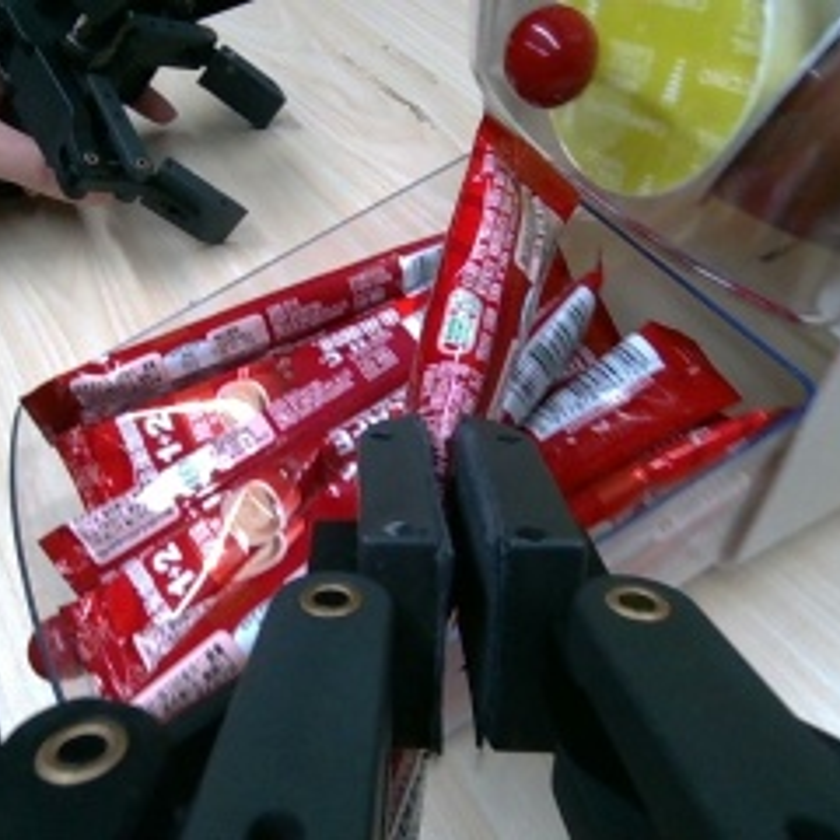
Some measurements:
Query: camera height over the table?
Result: 8.2 in
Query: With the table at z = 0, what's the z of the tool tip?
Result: 4.6 in
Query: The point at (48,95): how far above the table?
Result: 2.8 in
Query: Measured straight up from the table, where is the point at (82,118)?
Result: 2.5 in
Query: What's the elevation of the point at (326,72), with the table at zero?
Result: 0.0 in
